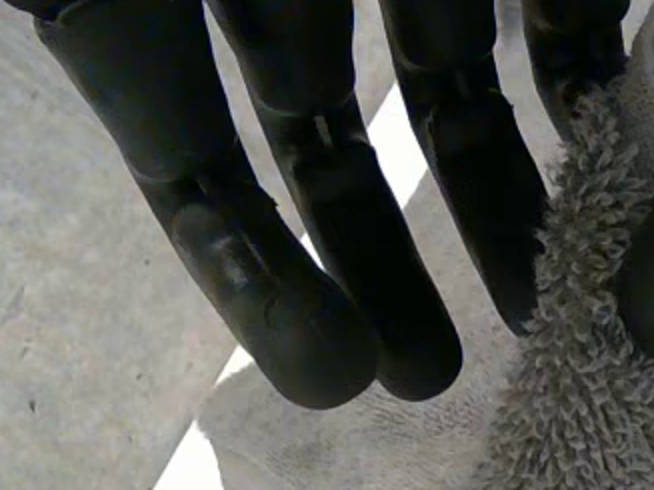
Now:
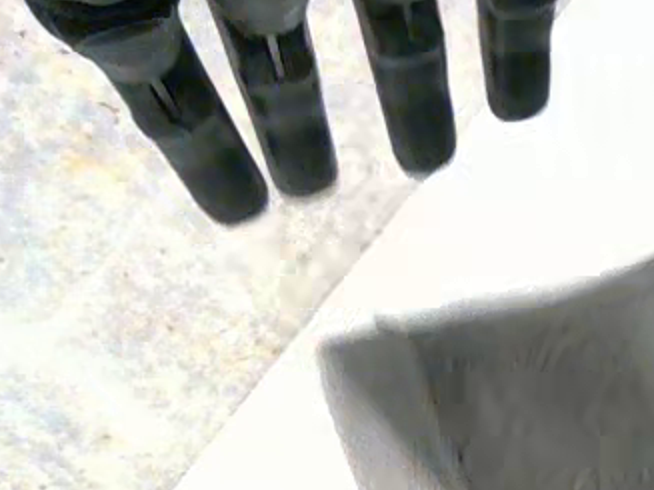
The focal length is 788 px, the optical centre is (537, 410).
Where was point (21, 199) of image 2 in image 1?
out of view
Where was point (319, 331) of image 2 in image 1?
out of view
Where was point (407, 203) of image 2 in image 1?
[170, 459]
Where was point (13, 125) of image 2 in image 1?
out of view
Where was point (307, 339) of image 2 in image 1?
out of view
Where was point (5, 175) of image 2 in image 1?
out of view
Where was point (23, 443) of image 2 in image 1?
out of view
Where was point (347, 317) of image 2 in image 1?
out of view
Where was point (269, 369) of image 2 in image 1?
out of view
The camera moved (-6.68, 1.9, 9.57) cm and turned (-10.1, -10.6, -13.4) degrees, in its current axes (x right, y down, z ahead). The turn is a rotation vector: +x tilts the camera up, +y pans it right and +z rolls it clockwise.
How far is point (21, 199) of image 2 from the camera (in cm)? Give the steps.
Same point in image 1: out of view, so can't triangulate
Estimated depth ≈ 45.4 cm
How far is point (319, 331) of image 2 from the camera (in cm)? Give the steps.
Same point in image 1: out of view, so can't triangulate
Estimated depth ≈ 51.3 cm
